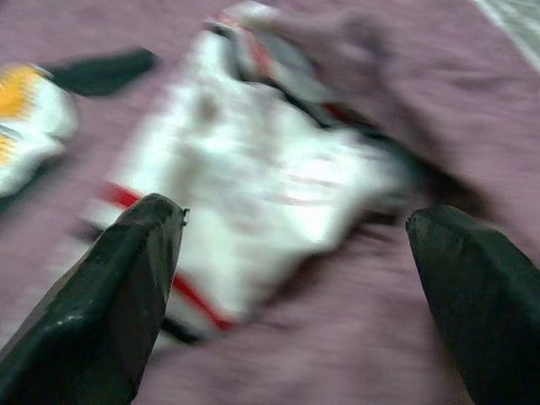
What distance is the surface at x=207, y=322 from the camera at? Reply in plain English.
The camera is separated from the surface at x=207, y=322 by 144 mm.
So how far away from us is the surface at x=267, y=15 in this picture? Reply in plain English.
The camera sees the surface at x=267, y=15 at a depth of 199 mm.
Quick one: the surface at x=170, y=26 nearer the lens than the surface at x=232, y=82?
no
Depth to the surface at x=359, y=372, please. Reply in plain English.
In camera coordinates, the surface at x=359, y=372 has a depth of 109 mm.
Need depth of the surface at x=334, y=243 from the camera. Reply in plain English.
Looking through the camera, the surface at x=334, y=243 is about 161 mm away.
i need the depth for the surface at x=340, y=185
Reply in plain English.
The depth of the surface at x=340, y=185 is 178 mm.
Please give distance of the surface at x=232, y=82 from the surface at x=170, y=26. Reply in plain English.
In the real scene, the surface at x=232, y=82 and the surface at x=170, y=26 are separated by 267 mm, point to point.
Can you measure the surface at x=207, y=322 to the surface at x=334, y=243? Reply in plain English.
The straight-line distance between the surface at x=207, y=322 and the surface at x=334, y=243 is 66 mm.
